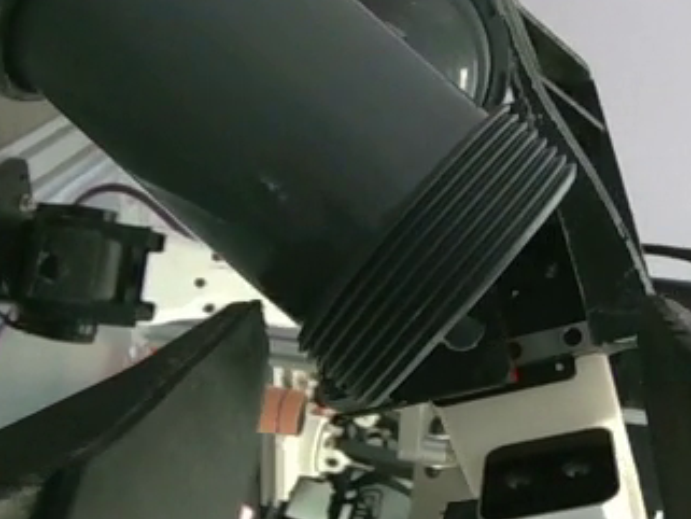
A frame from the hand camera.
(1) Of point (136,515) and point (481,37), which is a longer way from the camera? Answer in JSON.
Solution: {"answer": "point (481,37)"}
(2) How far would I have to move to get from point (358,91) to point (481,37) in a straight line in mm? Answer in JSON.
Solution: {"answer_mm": 105}
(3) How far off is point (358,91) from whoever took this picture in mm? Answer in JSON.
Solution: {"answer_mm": 132}
